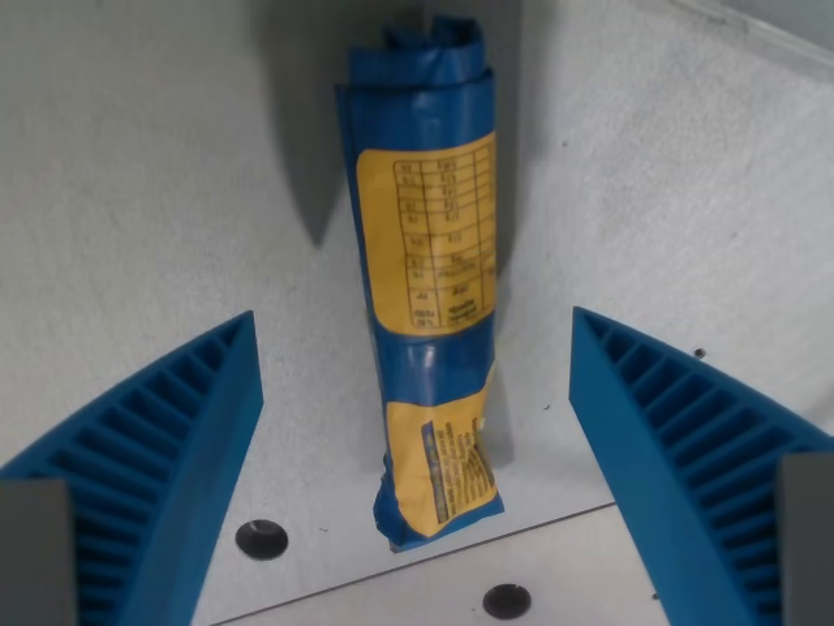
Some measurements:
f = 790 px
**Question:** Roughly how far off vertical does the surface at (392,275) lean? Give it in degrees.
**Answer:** 53

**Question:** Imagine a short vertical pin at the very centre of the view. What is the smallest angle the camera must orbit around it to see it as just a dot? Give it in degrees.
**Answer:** 28

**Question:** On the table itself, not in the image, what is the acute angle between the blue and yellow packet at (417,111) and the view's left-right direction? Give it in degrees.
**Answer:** 86

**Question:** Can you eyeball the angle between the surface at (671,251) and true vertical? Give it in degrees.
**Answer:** 90

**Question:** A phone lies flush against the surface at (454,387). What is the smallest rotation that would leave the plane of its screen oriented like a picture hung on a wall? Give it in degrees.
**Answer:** 76

